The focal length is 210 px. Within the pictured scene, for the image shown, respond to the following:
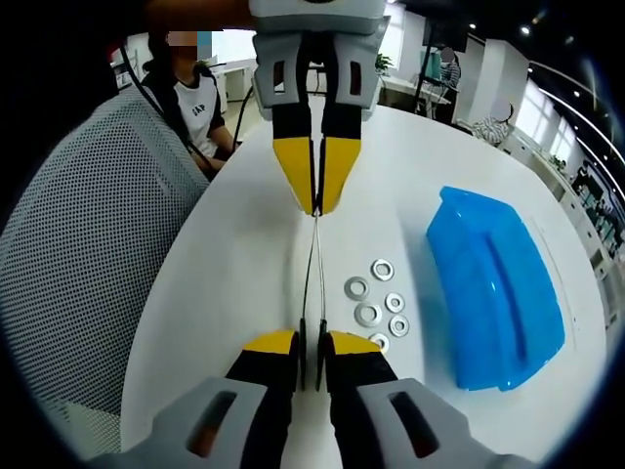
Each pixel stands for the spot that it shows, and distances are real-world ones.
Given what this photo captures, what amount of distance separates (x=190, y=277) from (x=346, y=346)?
127mm

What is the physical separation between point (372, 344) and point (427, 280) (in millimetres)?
97

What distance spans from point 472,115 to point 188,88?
227.9 cm

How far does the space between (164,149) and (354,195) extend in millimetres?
216

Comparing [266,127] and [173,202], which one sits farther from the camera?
[266,127]

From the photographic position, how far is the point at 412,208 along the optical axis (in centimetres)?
21.1

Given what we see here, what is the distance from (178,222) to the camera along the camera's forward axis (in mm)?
195

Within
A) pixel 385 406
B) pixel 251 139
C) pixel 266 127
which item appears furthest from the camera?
pixel 266 127

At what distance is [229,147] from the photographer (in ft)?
2.433

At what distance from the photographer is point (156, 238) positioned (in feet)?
0.556

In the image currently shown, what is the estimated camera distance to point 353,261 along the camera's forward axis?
16.2 centimetres

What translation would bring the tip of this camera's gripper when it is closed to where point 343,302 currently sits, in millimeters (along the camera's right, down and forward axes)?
(16, -17, 14)

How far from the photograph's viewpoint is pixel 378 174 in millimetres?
250

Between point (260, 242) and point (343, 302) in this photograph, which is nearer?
point (343, 302)

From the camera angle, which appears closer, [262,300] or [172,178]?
[262,300]

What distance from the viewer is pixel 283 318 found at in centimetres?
13.0

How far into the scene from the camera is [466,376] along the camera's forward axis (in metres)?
0.089

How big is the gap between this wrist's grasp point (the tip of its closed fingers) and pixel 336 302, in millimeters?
25

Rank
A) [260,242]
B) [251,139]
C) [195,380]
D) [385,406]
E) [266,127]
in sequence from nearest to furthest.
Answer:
[385,406], [195,380], [260,242], [251,139], [266,127]

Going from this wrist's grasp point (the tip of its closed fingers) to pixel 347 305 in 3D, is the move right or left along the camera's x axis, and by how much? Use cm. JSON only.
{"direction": "right", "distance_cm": 1.9}

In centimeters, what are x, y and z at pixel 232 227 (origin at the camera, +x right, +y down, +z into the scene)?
(-7.4, -1.0, 17.7)

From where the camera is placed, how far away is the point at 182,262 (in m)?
0.149

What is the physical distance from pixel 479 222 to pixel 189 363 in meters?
0.291

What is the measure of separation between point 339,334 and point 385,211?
5.60 inches

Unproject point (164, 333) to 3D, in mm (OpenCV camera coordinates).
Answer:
(-109, 69, 109)

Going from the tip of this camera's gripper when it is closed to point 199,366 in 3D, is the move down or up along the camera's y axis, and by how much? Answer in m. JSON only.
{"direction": "down", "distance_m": 0.022}

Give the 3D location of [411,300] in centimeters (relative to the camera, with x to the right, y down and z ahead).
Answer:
(7.5, 4.8, 14.2)
